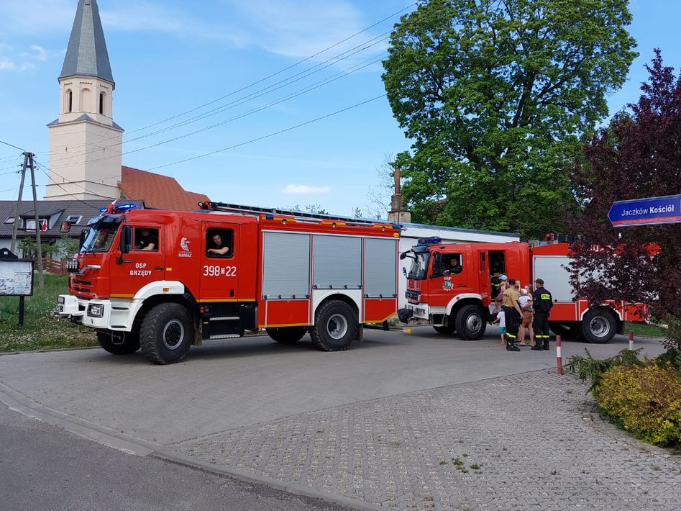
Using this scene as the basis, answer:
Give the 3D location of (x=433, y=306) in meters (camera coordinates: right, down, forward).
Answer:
(2.50, 1.36, 17.36)

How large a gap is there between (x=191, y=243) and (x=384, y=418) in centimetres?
631

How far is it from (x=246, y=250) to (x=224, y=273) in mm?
677

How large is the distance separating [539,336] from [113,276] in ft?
30.5

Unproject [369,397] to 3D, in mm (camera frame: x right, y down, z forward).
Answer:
(414, 1992, 9107)

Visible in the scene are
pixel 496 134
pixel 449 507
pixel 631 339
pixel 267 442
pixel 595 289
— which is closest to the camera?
pixel 449 507

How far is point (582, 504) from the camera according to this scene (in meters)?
4.83

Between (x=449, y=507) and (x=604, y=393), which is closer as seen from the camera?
(x=449, y=507)

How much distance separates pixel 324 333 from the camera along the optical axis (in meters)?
14.4

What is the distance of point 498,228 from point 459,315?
1046cm

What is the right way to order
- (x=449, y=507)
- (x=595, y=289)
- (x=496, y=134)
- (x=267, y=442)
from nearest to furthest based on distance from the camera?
(x=449, y=507), (x=267, y=442), (x=595, y=289), (x=496, y=134)

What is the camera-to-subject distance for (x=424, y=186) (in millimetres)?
27701

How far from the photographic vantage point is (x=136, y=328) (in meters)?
12.3

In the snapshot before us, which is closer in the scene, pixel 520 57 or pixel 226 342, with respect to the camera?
pixel 226 342

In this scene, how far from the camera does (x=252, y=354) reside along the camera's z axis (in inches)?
545

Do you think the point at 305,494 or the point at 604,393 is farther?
the point at 604,393

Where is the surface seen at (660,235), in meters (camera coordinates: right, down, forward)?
(4.41, -0.27, 8.93)

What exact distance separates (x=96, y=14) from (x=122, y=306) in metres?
72.0

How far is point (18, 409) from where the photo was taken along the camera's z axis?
328 inches

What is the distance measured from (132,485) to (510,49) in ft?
82.3

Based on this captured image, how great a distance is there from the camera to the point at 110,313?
1159 cm

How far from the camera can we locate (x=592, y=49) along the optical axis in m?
26.5

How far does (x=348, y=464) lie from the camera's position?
587 cm
